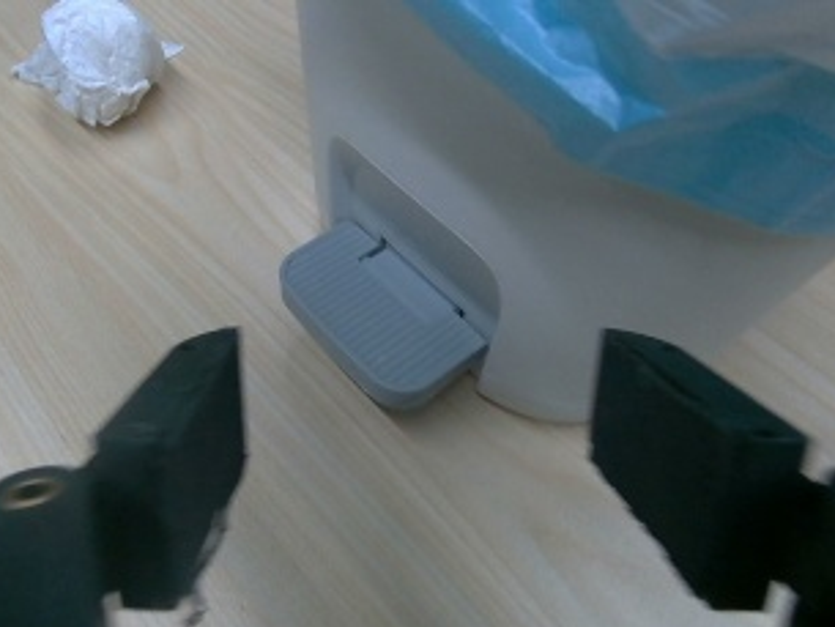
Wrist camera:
Which side of the blue bag liner would I tap, left or right as seen in the image, to move it closer to the white tissue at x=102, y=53?
Answer:
Right.
Compared with the blue bag liner, does the white tissue need the focus ring turned more toward minimum focus?
Answer:
No.
Which side of the photo is the white tissue not on, left or right?
Answer:
Right.
Is it false that the blue bag liner is closer to the camera than the grey ribbed pedal?
Answer:
No.
If the picture loses rows of pixels from its top, does the blue bag liner outlast the white tissue?
Answer:
Yes.
If a printer prints this photo starting from its bottom edge, which of the grey ribbed pedal or the blue bag liner gets printed first?
Answer:
The grey ribbed pedal.
